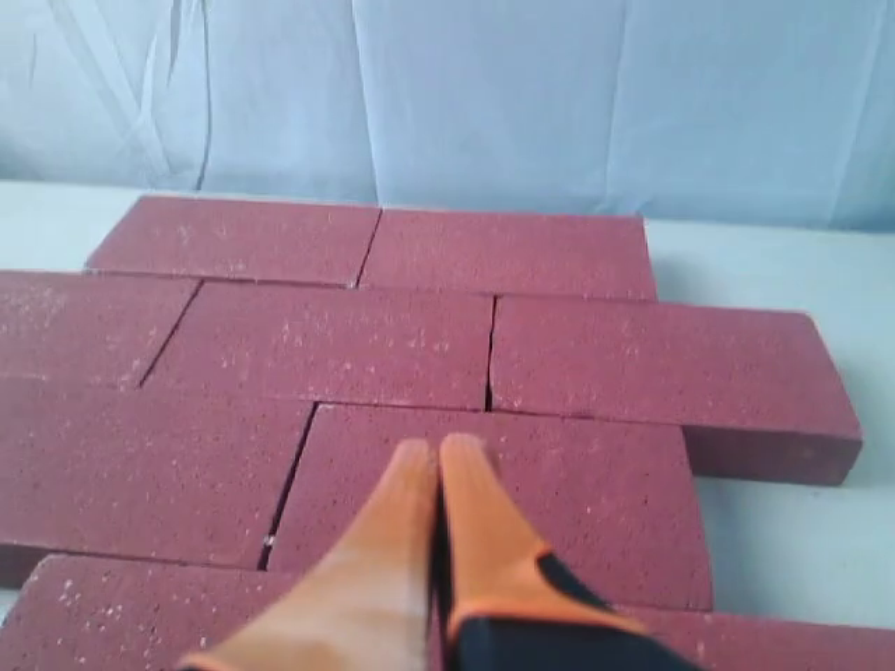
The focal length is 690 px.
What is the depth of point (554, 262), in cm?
57.4
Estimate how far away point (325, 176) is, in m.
0.75
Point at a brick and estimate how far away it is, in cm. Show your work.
Location: (747, 378)
Edge pixels: (491, 374), (848, 401)
Size in pixels = √((848 - 491)² + (401 - 374)²) = 358 px
Actual size ≈ 23.3 cm
Depth = focal length · actual size / size in pixels = 690 · 23.3 / 358 = 44.9 cm
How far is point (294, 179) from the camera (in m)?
0.76
